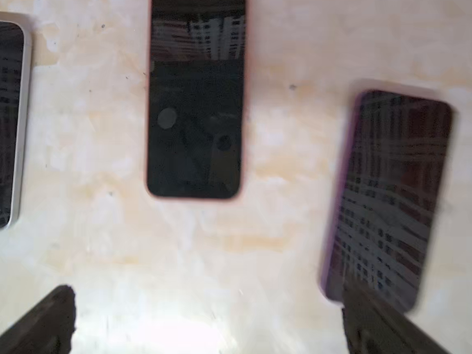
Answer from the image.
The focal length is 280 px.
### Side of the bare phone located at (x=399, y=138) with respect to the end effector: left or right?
right

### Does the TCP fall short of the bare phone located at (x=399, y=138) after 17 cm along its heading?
no

